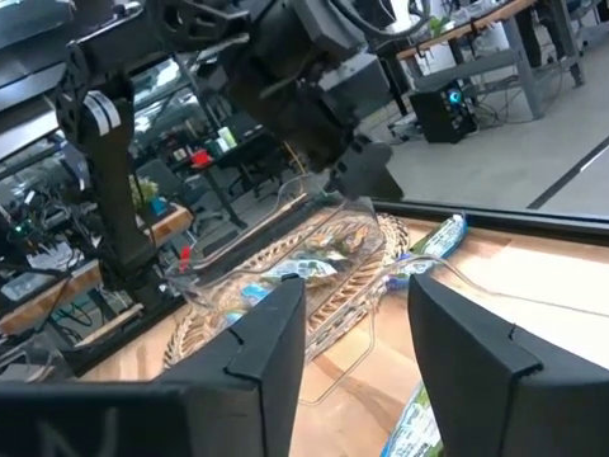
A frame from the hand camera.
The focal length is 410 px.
The extra depth of pixel (x=437, y=260) over pixel (x=392, y=397) is 5 in.
Depth-wise, of pixel (x=591, y=304) and pixel (x=99, y=202), the nearer is pixel (x=591, y=304).
The distance from pixel (x=470, y=255) to pixel (x=78, y=317) is 69 in.
